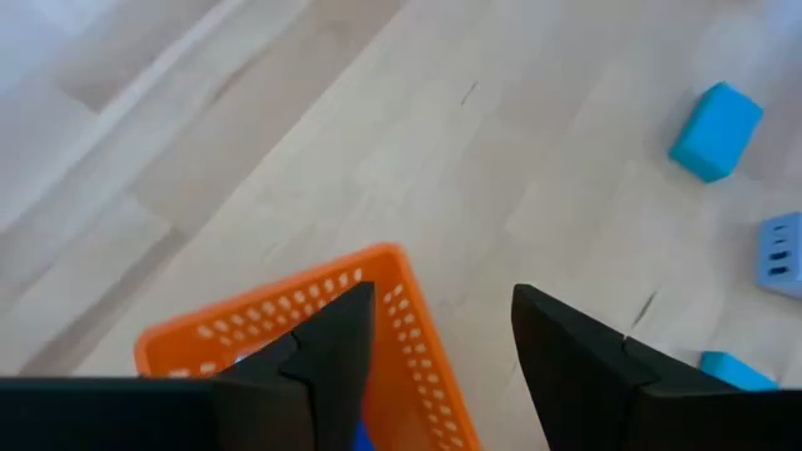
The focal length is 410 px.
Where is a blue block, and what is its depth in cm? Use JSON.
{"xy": [711, 143], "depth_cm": 26.2}
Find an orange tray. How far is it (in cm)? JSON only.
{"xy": [416, 419], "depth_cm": 21.0}
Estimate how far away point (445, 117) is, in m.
0.26
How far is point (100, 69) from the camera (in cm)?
24.0
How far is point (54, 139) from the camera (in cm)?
22.6
